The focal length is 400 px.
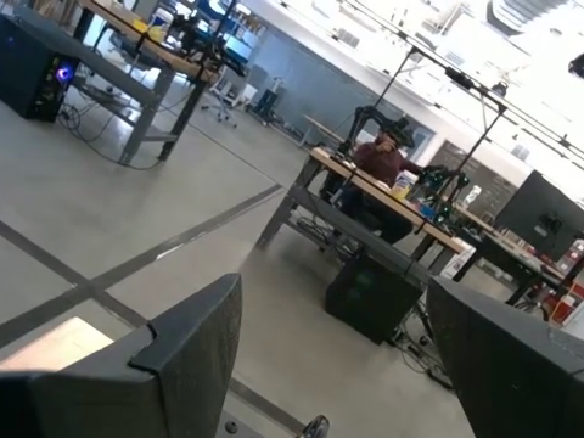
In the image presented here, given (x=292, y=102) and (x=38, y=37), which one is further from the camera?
(x=292, y=102)

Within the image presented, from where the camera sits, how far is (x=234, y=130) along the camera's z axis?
484.9 cm

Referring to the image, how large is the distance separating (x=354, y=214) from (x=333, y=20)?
9.314 feet

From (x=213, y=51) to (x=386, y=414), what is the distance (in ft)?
9.43

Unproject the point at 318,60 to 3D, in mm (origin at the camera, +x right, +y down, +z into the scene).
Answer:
(308, -1854, 4611)

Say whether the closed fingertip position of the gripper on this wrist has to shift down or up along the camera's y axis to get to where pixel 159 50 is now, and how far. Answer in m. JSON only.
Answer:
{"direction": "up", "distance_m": 1.166}

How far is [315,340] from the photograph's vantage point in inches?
86.56

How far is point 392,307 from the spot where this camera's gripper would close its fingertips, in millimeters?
2616

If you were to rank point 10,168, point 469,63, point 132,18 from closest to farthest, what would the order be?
point 10,168 → point 132,18 → point 469,63

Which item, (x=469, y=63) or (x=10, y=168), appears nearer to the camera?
(x=10, y=168)

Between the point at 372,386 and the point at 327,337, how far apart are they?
0.37 meters

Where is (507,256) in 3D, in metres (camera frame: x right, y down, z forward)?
(1.607, 0.277, 2.879)

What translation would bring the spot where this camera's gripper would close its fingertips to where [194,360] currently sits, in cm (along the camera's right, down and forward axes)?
(-3.0, 0.5, -3.8)

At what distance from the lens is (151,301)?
5.931 feet

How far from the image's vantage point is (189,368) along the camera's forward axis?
69mm

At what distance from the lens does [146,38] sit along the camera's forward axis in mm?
2687

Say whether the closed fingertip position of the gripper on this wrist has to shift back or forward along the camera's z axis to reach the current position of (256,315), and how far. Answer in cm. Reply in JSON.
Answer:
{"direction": "forward", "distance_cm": 201.0}

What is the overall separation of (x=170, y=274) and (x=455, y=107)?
3.71m

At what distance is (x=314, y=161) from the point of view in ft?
9.57

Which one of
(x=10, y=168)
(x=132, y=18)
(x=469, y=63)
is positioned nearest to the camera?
(x=10, y=168)

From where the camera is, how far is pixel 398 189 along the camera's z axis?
2761mm

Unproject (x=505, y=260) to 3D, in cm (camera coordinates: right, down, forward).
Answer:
(159.9, 31.5, 289.8)

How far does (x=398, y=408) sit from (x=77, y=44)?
3128 millimetres

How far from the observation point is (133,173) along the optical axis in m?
2.91

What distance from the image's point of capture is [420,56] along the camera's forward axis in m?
4.36

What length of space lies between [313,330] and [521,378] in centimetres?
230.2
